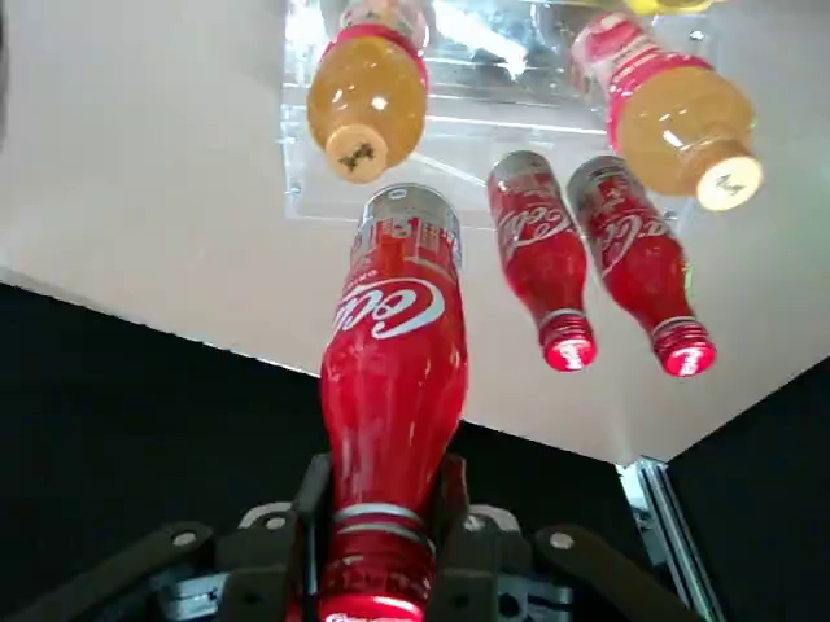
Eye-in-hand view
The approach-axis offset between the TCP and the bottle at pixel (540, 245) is 5.9 inches.
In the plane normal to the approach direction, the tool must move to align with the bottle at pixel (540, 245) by 3.1 inches to the right and 3.0 inches up.
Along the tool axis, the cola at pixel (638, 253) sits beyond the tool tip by 6.1 inches.
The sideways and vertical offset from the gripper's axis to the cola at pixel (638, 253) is 5.4 inches to the right and 2.8 inches up.
